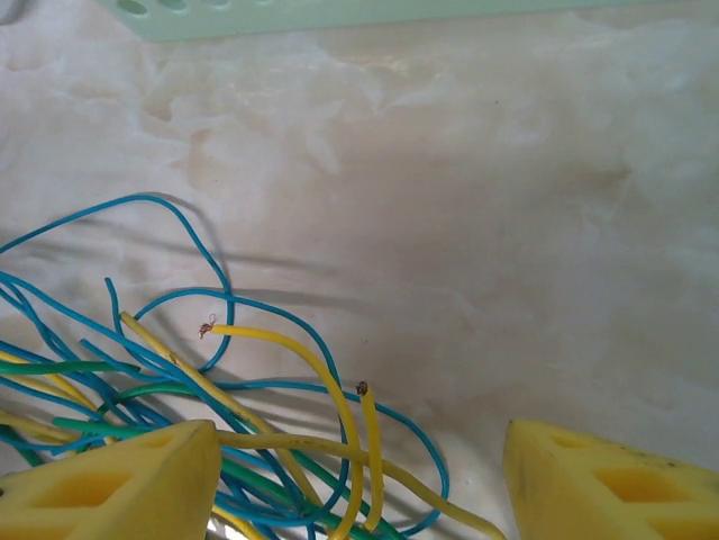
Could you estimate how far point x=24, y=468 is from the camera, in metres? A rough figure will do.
0.16 m
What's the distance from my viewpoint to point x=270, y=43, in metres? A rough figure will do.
0.16 m
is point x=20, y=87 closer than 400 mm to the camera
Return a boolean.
True
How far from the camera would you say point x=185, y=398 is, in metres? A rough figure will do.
0.15 m
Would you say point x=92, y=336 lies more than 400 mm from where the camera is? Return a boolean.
False
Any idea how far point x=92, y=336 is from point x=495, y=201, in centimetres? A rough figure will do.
15 cm
